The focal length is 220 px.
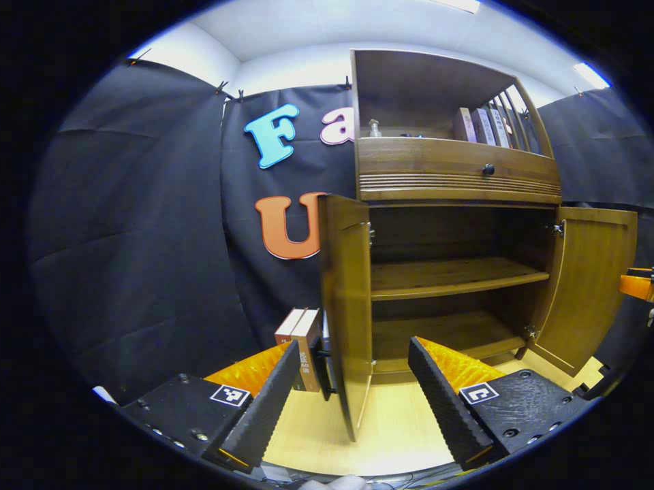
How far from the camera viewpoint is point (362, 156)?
14.75 inches

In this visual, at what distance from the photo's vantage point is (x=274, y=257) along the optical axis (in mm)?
895

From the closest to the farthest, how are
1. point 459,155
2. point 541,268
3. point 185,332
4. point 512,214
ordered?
point 459,155 → point 541,268 → point 512,214 → point 185,332

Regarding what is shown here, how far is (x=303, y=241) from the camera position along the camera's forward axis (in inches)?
34.58

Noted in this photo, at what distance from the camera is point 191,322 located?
0.65 meters

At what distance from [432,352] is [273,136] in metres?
0.98

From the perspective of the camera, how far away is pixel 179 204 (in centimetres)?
64.4

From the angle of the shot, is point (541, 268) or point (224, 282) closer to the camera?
point (541, 268)

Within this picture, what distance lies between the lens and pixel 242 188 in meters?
0.85

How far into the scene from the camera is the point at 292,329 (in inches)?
18.95

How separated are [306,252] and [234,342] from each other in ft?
1.86

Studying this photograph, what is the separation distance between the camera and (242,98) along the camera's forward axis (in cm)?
78.8

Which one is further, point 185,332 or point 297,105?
point 297,105

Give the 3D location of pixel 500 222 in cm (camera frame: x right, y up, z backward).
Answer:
(64.1, 10.3, -62.2)

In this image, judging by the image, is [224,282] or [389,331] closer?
[389,331]

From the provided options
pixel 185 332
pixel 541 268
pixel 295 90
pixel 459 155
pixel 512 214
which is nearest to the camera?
pixel 459 155

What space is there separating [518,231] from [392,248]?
0.46m

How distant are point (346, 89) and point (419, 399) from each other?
1345 mm

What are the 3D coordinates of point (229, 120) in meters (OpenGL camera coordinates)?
(-0.484, 0.662, -0.798)

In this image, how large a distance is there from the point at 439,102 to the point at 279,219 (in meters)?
0.83

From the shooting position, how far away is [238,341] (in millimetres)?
842

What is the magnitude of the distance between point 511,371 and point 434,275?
48.1 cm

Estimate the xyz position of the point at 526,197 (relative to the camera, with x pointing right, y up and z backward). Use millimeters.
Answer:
(435, 127, -319)
